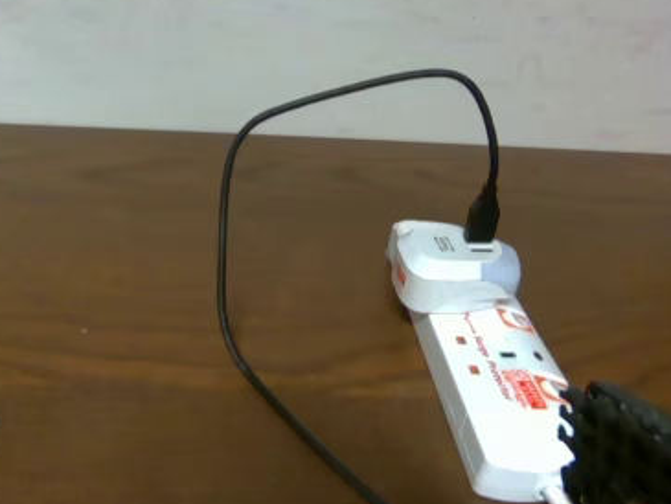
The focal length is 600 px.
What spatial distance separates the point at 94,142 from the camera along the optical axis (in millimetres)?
553

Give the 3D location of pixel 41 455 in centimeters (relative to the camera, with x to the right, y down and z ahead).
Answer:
(-13.9, 9.7, 27.0)

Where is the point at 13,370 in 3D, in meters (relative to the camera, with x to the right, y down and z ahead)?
(-0.176, 0.065, 0.310)

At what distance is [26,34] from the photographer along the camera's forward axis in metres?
0.526

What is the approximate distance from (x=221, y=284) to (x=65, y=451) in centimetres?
14.7

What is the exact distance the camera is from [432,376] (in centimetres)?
35.0

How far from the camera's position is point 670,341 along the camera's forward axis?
40.6 cm

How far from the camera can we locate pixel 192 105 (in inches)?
23.07

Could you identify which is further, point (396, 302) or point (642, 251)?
point (642, 251)

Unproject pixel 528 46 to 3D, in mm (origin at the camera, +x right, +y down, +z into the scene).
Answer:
(187, -201, 602)

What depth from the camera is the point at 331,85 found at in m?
0.595

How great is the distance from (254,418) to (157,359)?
6.9 cm

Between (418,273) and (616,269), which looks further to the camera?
(616,269)

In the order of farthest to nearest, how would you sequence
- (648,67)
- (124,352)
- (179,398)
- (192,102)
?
(648,67) → (192,102) → (124,352) → (179,398)

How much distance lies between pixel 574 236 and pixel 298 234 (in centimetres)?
22.2

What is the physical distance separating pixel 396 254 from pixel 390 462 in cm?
12.5

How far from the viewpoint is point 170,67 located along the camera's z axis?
562mm

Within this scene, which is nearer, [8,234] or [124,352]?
[124,352]

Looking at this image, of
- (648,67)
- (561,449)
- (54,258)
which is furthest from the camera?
(648,67)

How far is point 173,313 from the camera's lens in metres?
0.365

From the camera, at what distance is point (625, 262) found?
47.8 cm

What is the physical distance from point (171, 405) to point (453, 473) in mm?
143

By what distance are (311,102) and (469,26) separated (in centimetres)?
16.7
